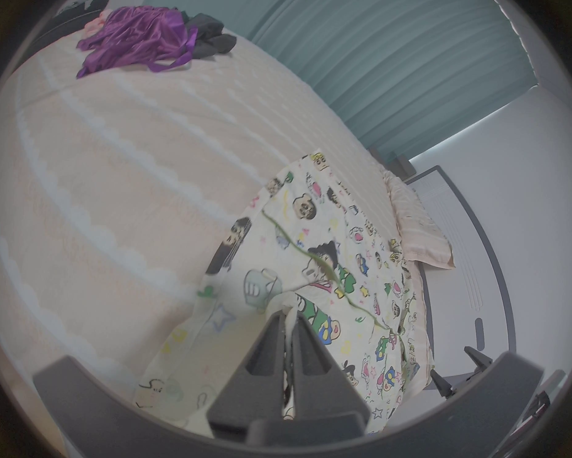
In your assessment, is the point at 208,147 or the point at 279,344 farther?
the point at 208,147

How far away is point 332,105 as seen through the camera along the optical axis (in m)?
1.099

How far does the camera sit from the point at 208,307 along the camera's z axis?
4.23 inches

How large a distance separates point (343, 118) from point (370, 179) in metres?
0.899

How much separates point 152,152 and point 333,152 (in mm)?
460

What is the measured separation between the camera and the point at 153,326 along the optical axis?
0.259 ft

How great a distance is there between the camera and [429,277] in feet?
2.211

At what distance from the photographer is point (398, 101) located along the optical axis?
0.917 m

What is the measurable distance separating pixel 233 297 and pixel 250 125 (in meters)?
0.255

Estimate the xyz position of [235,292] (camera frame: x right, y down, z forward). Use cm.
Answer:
(-4.2, 5.3, 12.3)

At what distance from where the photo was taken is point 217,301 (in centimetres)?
11.2

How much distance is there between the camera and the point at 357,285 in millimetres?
236

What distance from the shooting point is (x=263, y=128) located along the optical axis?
25.4cm

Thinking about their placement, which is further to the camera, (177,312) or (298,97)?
(298,97)

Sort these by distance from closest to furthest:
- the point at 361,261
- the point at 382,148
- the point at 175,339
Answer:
the point at 175,339 → the point at 361,261 → the point at 382,148

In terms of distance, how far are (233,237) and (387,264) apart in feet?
1.322

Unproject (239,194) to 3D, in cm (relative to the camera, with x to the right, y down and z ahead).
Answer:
(-5.1, -3.8, 16.9)

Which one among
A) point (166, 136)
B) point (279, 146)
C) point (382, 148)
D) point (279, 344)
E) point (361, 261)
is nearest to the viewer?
point (279, 344)

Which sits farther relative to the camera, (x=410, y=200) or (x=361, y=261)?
(x=410, y=200)

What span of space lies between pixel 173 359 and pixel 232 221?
0.126 m

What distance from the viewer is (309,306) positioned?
0.525 ft

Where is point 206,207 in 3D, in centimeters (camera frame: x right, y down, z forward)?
(-7.5, -2.1, 14.0)

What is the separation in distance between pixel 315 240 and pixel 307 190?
0.285ft
